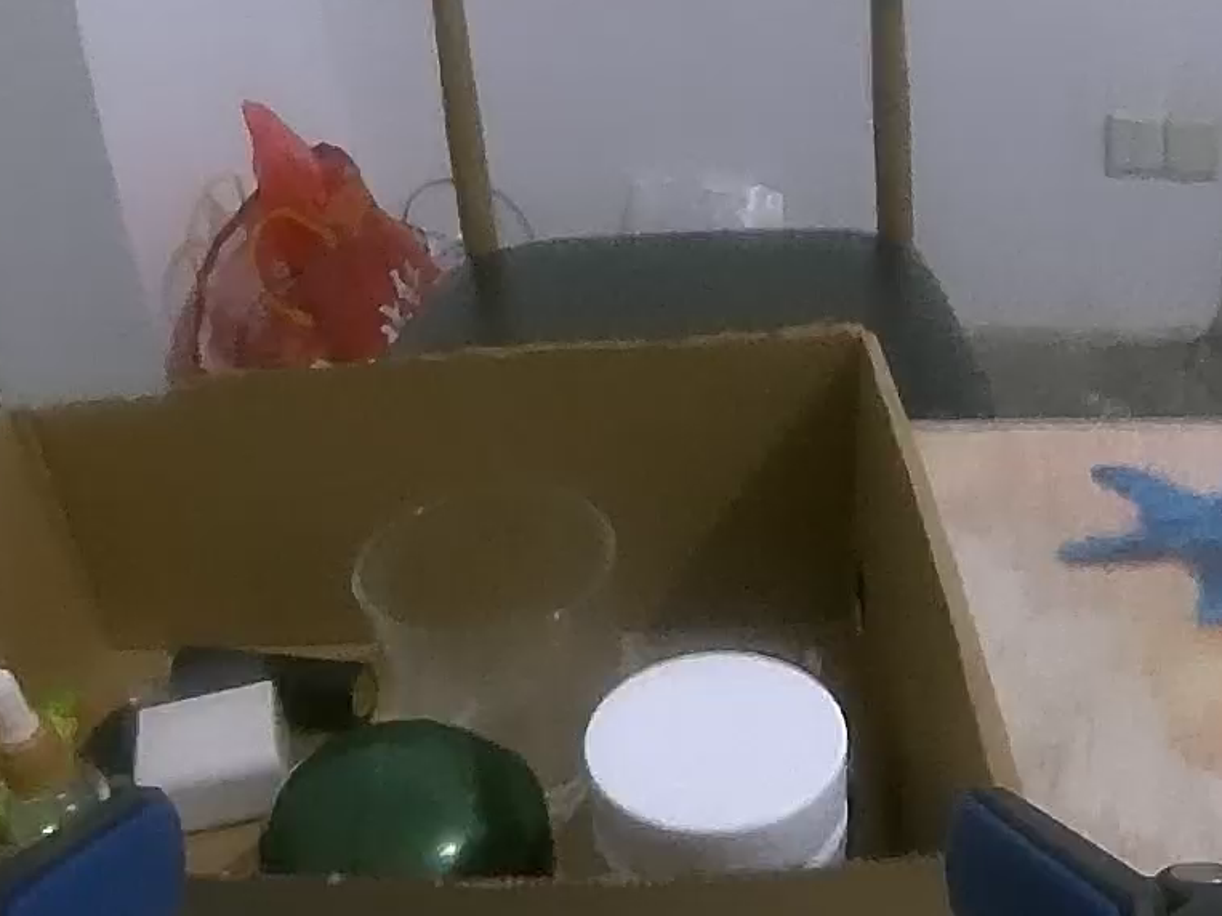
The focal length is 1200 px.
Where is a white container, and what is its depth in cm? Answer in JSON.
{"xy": [716, 761], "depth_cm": 22.1}
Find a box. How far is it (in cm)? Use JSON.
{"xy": [751, 471], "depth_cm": 38.3}
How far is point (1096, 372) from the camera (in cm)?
152.6
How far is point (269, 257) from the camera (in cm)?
123.4
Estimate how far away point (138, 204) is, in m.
1.240
